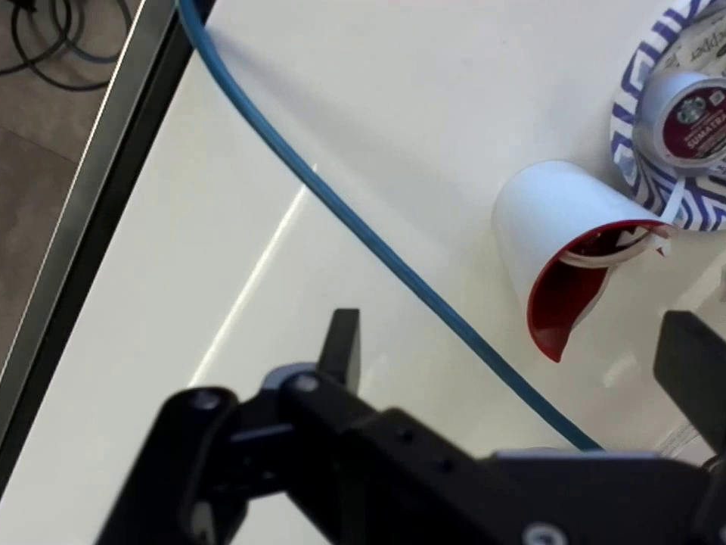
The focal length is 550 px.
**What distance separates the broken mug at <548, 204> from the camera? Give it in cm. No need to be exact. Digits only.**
29

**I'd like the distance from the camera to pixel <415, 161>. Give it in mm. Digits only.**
342

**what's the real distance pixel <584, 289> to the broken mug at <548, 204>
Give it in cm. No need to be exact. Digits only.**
6

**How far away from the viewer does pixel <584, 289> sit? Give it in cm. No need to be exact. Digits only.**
32

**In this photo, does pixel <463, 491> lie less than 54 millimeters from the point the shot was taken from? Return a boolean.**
false

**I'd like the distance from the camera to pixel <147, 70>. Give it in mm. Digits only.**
321

